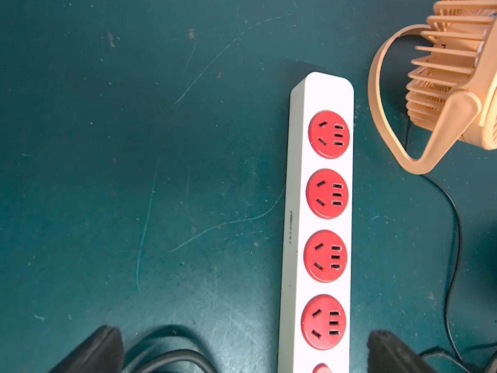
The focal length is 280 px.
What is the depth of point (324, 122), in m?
0.218
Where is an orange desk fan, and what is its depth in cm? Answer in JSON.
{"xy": [494, 56], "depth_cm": 17.0}
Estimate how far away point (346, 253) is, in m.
0.208
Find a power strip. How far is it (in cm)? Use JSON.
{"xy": [323, 248], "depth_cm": 20.4}
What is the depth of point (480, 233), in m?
0.284
